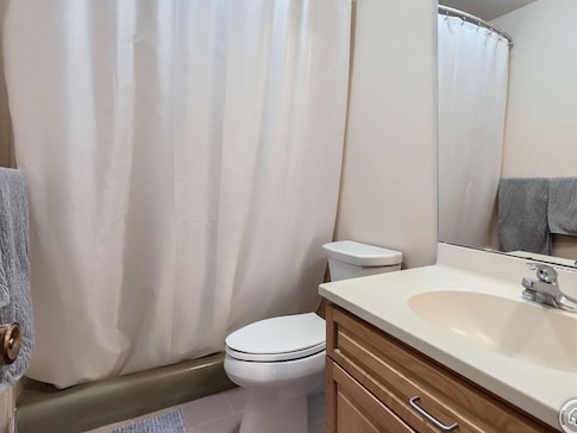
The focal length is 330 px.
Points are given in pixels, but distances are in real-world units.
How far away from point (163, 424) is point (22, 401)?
0.54 meters

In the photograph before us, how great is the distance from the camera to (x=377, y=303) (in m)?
0.83

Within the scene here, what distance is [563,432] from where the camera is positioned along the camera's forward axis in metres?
0.43

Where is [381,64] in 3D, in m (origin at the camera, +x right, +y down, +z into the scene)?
(0.46, -0.74, 1.53)

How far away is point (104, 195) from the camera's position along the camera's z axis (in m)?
1.37

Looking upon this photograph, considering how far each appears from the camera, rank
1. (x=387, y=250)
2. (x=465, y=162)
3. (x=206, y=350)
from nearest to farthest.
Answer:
1. (x=465, y=162)
2. (x=387, y=250)
3. (x=206, y=350)

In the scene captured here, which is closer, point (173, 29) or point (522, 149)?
point (522, 149)

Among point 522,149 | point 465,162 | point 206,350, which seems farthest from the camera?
point 206,350

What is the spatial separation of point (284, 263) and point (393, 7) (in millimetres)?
1349

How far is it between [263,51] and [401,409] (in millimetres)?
1523

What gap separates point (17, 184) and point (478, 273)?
1.55m

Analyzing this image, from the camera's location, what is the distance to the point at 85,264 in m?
1.37

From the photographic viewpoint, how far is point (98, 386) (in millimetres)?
1527

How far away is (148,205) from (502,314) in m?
1.37

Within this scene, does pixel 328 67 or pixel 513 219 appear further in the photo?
pixel 328 67

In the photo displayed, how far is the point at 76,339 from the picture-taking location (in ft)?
4.68

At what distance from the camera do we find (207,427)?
1.51 metres

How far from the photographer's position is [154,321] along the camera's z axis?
1.53 metres

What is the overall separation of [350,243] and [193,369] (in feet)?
3.22

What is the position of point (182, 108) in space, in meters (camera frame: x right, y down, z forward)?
(-0.44, -0.46, 1.45)

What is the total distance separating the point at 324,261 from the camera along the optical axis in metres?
1.87

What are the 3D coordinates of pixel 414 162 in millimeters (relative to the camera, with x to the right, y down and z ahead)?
(554, -237, 1368)

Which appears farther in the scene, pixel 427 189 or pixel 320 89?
pixel 320 89
